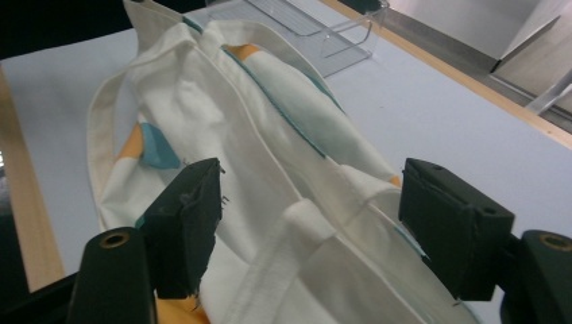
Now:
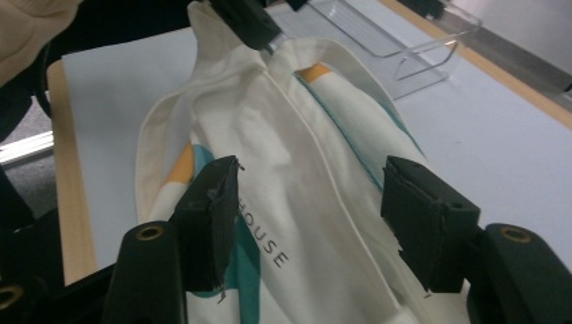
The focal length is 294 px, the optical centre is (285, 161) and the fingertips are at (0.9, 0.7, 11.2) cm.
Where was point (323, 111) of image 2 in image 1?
[249, 77]
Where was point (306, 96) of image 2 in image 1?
[232, 64]
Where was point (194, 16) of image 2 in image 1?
[131, 8]
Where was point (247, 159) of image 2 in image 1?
[188, 124]
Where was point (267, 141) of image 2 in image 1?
[203, 105]
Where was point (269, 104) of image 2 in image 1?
[201, 74]
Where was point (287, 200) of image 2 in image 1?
[224, 151]
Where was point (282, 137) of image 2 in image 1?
[215, 100]
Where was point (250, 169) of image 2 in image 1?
[190, 130]
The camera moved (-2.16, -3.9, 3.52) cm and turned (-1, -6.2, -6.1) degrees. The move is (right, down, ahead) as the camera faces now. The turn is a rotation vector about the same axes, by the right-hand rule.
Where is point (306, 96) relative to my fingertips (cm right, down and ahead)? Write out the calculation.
In image 1: (232, 64)
Lens distortion: small
With the camera's turn undone = (232, 64) rotated by (1, 6.2, 6.1) degrees = (275, 56)
Parallax in y = 56 - 96 = -40 px
Pixels from centre = 56 - 161 = -105 px
Depth = (focal length * move down - pixels from centre * move ahead) / parallax = (294 * (-3.9) - (-105) * 3.52) / (-40) = (-1146.6 - (-369.6)) / (-40) = -777 / (-40) = 19.4 cm
Right of the camera = (x - centre x) * depth / focal length = (306 - 285) * 19.4 / 294 = 1.4 cm
Down from the camera = (y - centre y) * depth / focal length = (96 - 161) * 19.4 / 294 = -4.3 cm
Offset = (right, down, depth) - fingertips = (1.4, -4.3, 19.4) - (0.9, 0.7, 11.2) = (0.5, -5.0, 8.2) cm
If I closed now, would that point be between the fingertips? no
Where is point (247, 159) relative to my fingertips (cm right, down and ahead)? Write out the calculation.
In image 1: (188, 124)
Lens distortion: small
With the camera's turn undone = (188, 124) rotated by (1, 6.2, 6.1) degrees = (227, 112)
Parallax in y = 112 - 159 = -47 px
Pixels from centre = 112 - 161 = -49 px
Depth = (focal length * move down - pixels from centre * move ahead) / parallax = (294 * (-3.9) - (-49) * 3.52) / (-47) = (-1146.6 - (-172.48)) / (-47) = -974.12 / (-47) = 20.7 cm
Right of the camera = (x - centre x) * depth / focal length = (247 - 285) * 20.7 / 294 = -2.7 cm
Down from the camera = (y - centre y) * depth / focal length = (159 - 161) * 20.7 / 294 = -0.1 cm
Offset = (right, down, depth) - fingertips = (-2.7, -0.1, 20.7) - (0.9, 0.7, 11.2) = (-3.6, -0.8, 9.5) cm
If I closed now, would that point be between the fingertips? no
